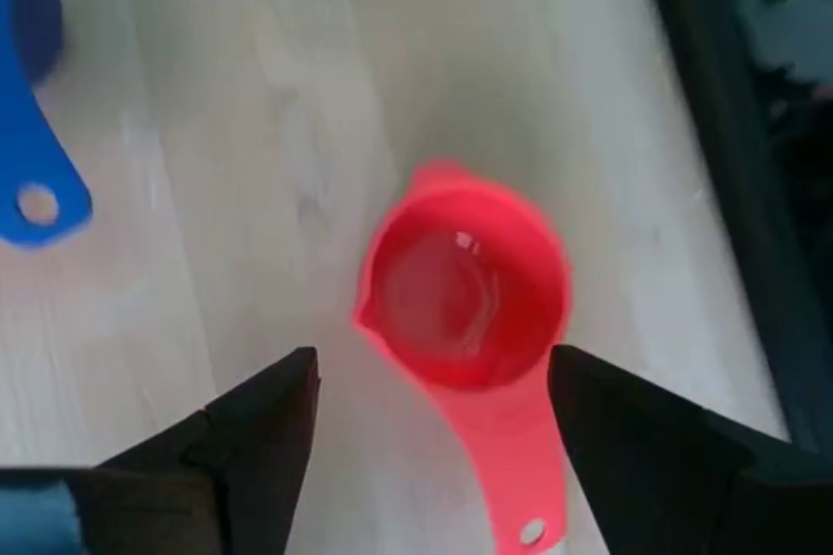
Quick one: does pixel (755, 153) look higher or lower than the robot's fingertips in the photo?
Pixel (755, 153) is higher in the photo.
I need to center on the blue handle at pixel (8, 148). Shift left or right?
Should be left.
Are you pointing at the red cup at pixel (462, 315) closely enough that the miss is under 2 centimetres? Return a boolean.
false
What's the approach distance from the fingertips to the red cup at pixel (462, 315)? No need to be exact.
About 4 inches, forward only.
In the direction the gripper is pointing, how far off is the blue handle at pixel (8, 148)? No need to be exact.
2 inches along the approach axis.
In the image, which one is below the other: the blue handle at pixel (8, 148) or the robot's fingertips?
The robot's fingertips appear below the blue handle at pixel (8, 148) in the image.
